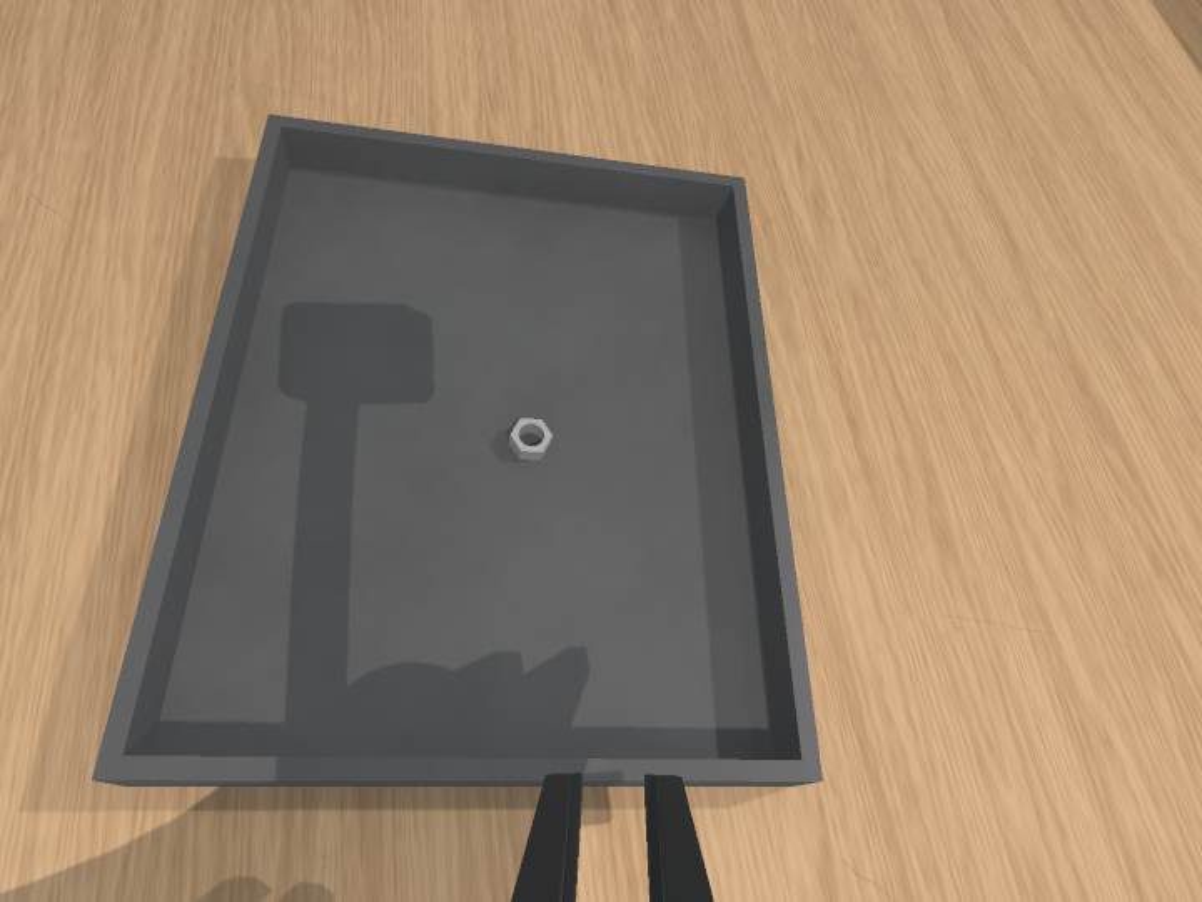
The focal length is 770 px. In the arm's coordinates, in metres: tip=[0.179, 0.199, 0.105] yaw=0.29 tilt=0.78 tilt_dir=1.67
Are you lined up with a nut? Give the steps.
Nut: at (533, 428)
Spot straight below the gripper: (566, 801)
Error right in the image ~ -0.018 m
Error up in the image ~ 0.119 m
Image right, in the arm's axes = (cos(yaw), sin(yaw)) = (cos(0.29), sin(0.29)) = (0.958, 0.286)
Image up, in the arm's axes = (-sin(yaw), cos(yaw)) = (-0.286, 0.958)
Move = error right * image right + error up * image up = -0.018 * (0.958, 0.286) + 0.119 * (-0.286, 0.958) = (-0.051, 0.109) m
New position = tip + move = (0.179, 0.199) + (-0.051, 0.109) = (0.128, 0.308) m
Length of the move = sqrt((-0.051)**2 + 0.109**2) = 0.120 m
Lined up (within 0.02 m)? 0.120 >= 0.02, so no
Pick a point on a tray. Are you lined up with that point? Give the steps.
Tray: at (419, 515)
Spot straight below the gripper: (566, 801)
Error right in the image ~ -0.053 m
Error up in the image ~ 0.085 m
Image right, in the arm's axes = (cos(yaw), sin(yaw)) = (cos(0.29), sin(0.29)) = (0.958, 0.286)
Image up, in the arm's axes = (-sin(yaw), cos(yaw)) = (-0.286, 0.958)
Move = error right * image right + error up * image up = -0.053 * (0.958, 0.286) + 0.085 * (-0.286, 0.958) = (-0.075, 0.066) m
New position = tip + move = (0.179, 0.199) + (-0.075, 0.066) = (0.104, 0.265) m
Length of the move = sqrt((-0.075)**2 + 0.066**2) = 0.100 m
Lined up (within 0.02 m)? 0.100 >= 0.02, so no
